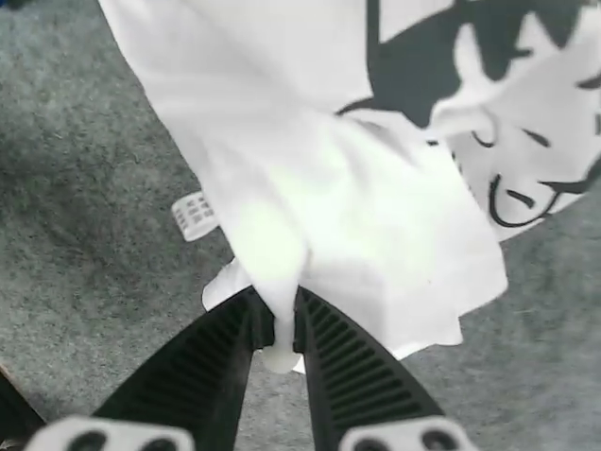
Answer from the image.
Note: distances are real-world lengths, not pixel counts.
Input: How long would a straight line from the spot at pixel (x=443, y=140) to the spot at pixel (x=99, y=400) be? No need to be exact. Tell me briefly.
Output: About 0.22 m apart.
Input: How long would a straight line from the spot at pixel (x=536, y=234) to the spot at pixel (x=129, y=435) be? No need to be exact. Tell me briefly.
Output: About 0.18 m apart.
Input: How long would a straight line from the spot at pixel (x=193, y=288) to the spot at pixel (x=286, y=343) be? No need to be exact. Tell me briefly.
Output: About 0.08 m apart.
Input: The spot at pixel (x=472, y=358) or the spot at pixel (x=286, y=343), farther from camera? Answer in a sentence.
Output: The spot at pixel (x=472, y=358) is deeper.
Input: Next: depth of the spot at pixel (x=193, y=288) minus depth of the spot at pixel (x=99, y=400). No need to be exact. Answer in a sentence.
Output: Depth difference is -0.04 m.
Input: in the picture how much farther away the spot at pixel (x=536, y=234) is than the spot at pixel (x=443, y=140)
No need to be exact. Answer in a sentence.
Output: That's about 0.03 m.
